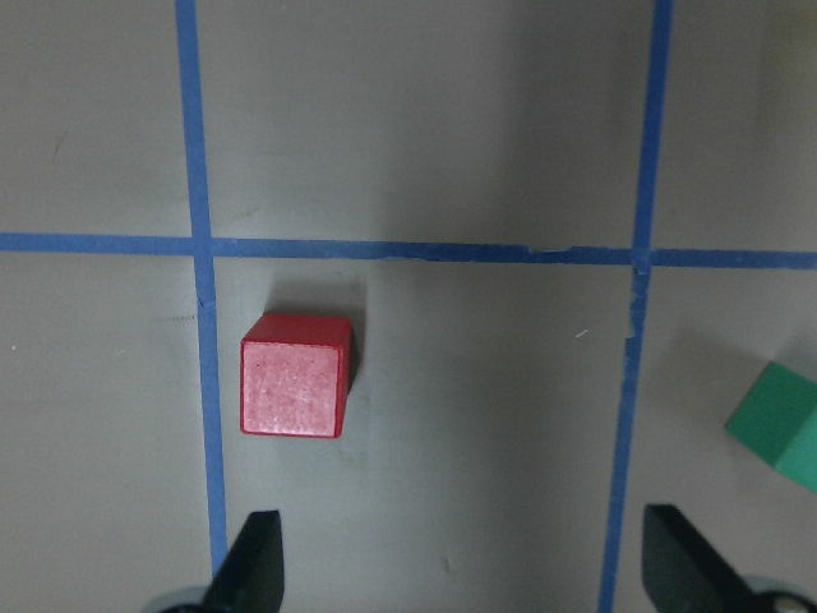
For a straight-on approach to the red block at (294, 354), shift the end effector 6.9 centimetres to the left and 2.2 centimetres up.
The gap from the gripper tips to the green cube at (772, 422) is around 24.2 centimetres.
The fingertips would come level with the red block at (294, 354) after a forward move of 12.3 centimetres.
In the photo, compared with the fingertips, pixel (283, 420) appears higher.
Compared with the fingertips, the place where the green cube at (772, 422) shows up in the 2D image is higher.
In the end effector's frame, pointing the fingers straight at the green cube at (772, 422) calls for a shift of 18.1 centimetres to the right and 2.1 centimetres down.
